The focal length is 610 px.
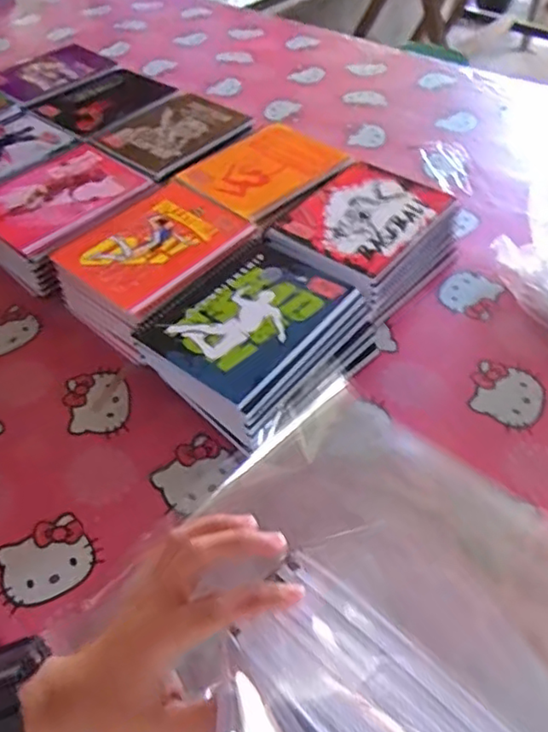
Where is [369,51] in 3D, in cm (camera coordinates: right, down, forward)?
(20.0, -65.7, 125.2)

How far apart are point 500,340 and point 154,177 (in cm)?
49.0

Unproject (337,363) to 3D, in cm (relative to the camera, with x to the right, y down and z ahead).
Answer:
(6.7, -0.3, 64.9)

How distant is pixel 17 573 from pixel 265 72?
1029mm

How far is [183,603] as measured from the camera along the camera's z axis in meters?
0.318

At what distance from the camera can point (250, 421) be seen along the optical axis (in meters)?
0.575

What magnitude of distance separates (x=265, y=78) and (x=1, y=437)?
0.887m

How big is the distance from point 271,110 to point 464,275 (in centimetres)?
51.1

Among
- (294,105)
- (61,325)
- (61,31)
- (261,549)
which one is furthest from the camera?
(61,31)

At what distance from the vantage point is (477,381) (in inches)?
26.24

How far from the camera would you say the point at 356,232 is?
0.721 meters

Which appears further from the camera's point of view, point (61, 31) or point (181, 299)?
point (61, 31)

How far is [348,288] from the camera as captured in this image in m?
0.661

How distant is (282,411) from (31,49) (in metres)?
1.296

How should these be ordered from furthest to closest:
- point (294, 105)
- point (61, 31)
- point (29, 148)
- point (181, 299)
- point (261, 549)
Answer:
point (61, 31)
point (294, 105)
point (29, 148)
point (181, 299)
point (261, 549)

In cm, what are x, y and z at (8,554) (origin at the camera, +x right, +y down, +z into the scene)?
(-23.9, 16.8, 54.9)

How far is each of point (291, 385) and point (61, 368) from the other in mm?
267

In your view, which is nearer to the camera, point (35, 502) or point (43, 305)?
point (35, 502)

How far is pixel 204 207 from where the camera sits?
0.749 metres

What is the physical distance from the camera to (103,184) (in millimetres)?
802

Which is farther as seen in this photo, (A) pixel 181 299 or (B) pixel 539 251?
(B) pixel 539 251

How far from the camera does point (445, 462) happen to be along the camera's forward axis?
583 mm

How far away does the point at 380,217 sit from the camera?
73.6cm
